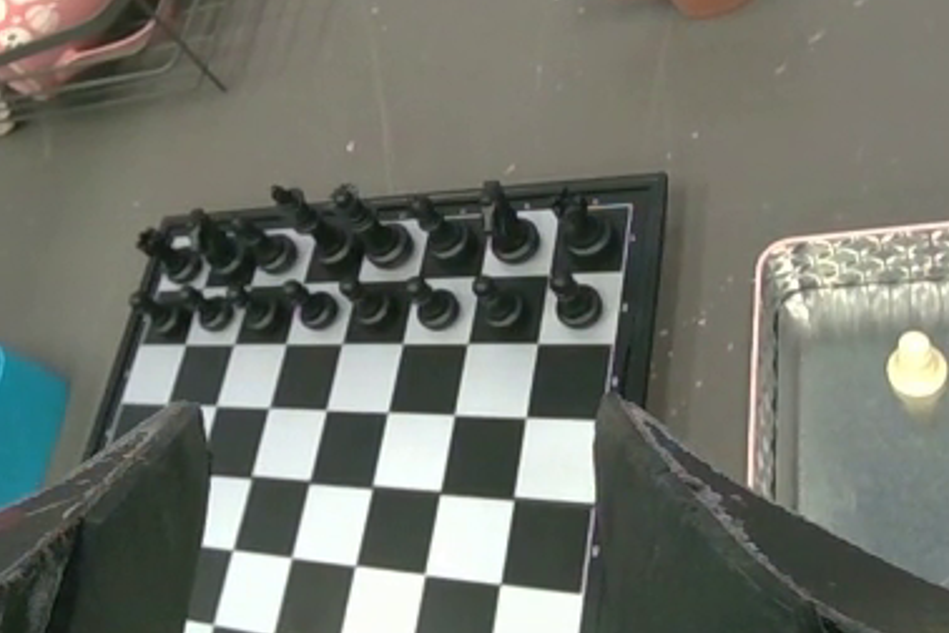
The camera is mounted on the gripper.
how far do I still have to push forward to be even with the board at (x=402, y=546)
Give it in centimetres. Answer: 11.2 cm
